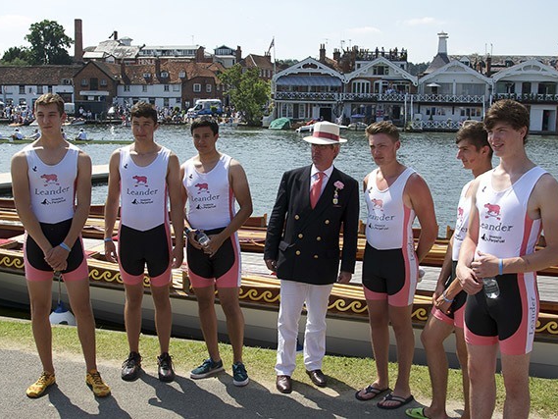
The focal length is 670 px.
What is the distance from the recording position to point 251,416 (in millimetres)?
4920

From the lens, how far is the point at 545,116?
7160 centimetres

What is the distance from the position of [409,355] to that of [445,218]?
1954 centimetres

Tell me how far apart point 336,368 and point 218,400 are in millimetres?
1170

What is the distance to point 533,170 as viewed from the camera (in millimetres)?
3783

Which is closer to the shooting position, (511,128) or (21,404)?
(511,128)

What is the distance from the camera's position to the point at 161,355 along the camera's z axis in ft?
18.6

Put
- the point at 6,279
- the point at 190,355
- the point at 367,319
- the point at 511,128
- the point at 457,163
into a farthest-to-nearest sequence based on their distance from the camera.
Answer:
the point at 457,163, the point at 6,279, the point at 367,319, the point at 190,355, the point at 511,128

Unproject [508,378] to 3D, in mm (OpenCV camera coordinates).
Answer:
(1346, 990, 3905)

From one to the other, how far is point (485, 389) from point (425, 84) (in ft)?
238

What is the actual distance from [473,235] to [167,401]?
2.65 meters

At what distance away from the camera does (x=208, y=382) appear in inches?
218

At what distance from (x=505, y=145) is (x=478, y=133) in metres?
1.01

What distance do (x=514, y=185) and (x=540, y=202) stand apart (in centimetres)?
18

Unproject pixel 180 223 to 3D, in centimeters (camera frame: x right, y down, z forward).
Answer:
(-80, 11, 548)

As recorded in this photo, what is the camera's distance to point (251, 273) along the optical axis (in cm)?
943

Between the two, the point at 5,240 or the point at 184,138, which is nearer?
the point at 5,240

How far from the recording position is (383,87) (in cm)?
7433

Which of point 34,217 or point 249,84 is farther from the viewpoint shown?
point 249,84

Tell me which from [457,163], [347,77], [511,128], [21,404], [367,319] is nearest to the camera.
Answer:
[511,128]

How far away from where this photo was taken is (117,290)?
30.5 ft

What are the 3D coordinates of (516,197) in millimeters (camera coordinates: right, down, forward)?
(1348, -67, 3780)

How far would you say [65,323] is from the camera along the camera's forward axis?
849 cm
